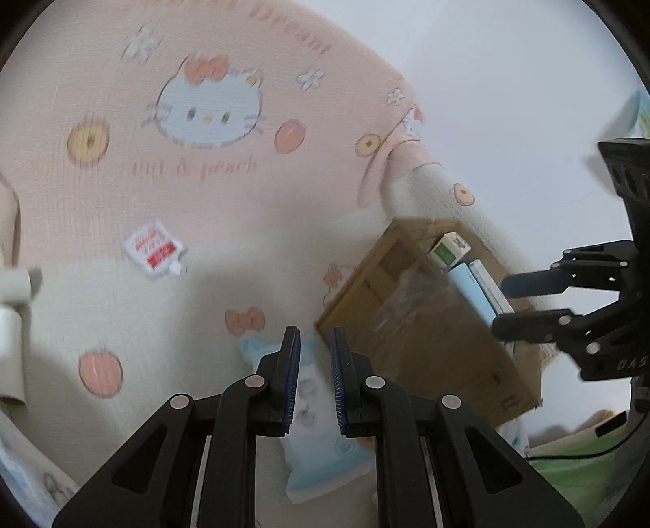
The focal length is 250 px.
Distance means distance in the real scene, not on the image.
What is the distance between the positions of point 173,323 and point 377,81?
62.0cm

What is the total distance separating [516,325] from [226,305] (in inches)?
12.23

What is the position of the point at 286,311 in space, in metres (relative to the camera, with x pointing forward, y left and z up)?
(0.350, 0.049, -0.058)

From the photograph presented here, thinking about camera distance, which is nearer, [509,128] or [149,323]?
[149,323]

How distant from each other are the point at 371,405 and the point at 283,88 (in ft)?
1.531

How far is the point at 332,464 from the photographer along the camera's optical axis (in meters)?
0.204

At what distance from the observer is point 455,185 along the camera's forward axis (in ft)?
1.522

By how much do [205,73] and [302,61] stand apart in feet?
0.585

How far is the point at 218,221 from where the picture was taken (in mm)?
389

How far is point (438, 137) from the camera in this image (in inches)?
21.88

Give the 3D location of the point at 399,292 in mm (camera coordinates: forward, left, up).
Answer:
(239, -78, -22)

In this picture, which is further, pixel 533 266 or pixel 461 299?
pixel 533 266

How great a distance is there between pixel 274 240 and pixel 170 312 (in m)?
0.228

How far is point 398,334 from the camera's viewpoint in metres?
0.247

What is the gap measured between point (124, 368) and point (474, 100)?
0.871m

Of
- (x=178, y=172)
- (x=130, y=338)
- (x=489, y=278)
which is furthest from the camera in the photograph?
(x=489, y=278)

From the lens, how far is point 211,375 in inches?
9.37

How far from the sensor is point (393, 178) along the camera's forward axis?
1.759 feet

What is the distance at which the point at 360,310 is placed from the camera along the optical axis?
28.2cm

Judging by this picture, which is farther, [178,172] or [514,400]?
[178,172]

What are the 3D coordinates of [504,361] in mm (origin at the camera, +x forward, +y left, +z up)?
(173, -170, -84)

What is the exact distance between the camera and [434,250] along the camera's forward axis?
400 millimetres

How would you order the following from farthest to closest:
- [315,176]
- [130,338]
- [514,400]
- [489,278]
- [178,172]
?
[315,176] > [489,278] > [178,172] > [130,338] > [514,400]
